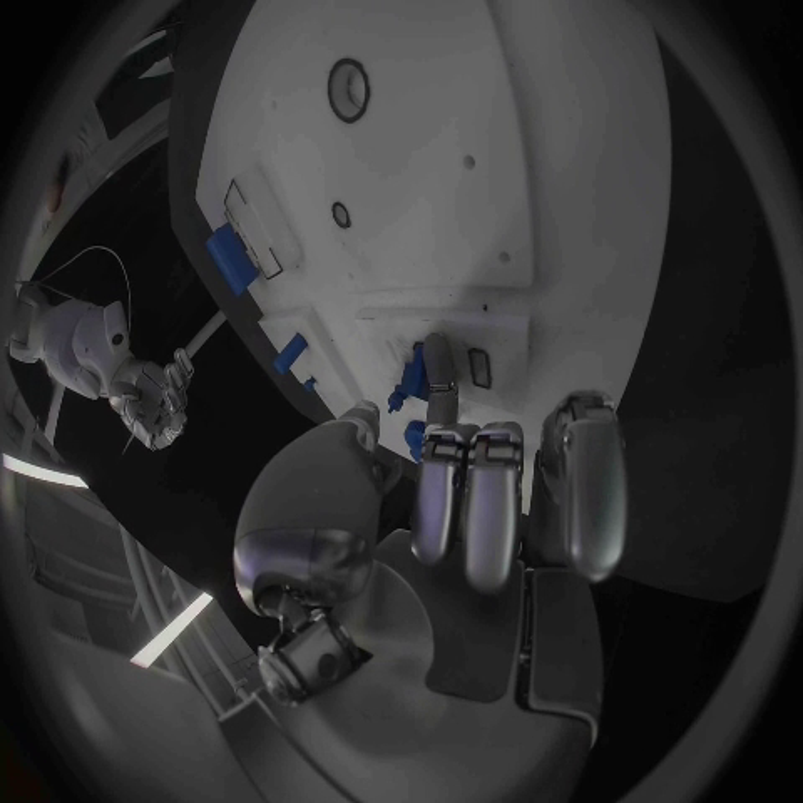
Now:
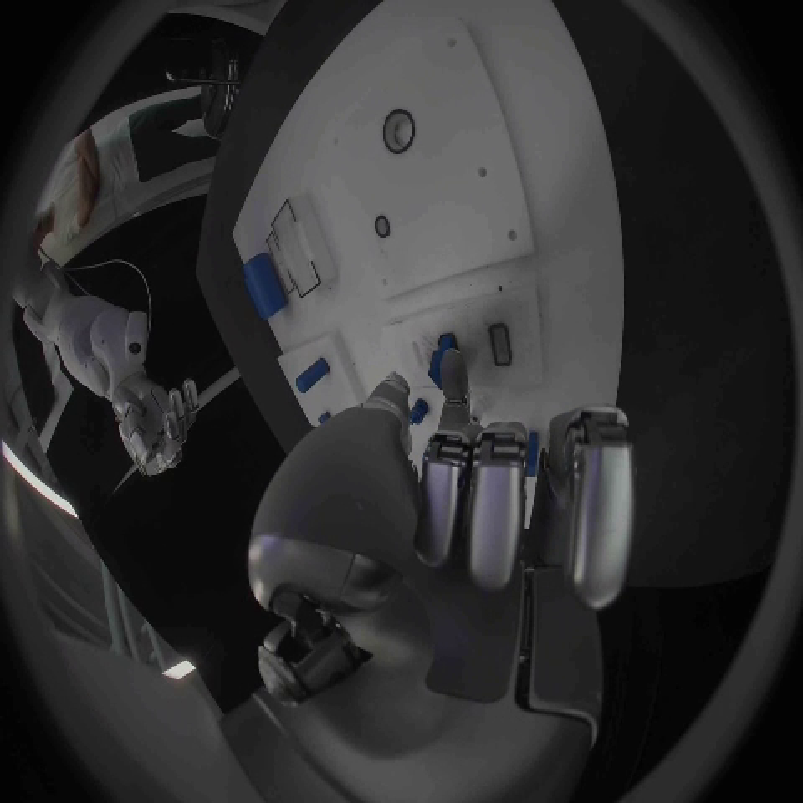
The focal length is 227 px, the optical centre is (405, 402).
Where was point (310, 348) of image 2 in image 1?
[286, 322]
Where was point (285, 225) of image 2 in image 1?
[236, 204]
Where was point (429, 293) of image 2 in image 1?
[402, 292]
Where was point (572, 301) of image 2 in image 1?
[573, 344]
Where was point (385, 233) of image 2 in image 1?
[345, 223]
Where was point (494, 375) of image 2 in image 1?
[473, 393]
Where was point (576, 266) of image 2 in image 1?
[586, 308]
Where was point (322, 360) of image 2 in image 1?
[299, 336]
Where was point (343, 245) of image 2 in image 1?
[304, 224]
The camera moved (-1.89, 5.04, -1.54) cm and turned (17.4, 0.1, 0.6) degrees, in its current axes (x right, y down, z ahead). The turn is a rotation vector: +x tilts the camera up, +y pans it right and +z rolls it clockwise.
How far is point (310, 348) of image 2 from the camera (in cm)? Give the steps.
In image 1: (286, 322)
Lens distortion: too large to triangulate
Depth by eye ≈ 24.4 cm
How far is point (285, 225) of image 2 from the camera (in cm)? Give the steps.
In image 1: (236, 204)
Lens distortion: too large to triangulate
Depth by eye ≈ 15.9 cm
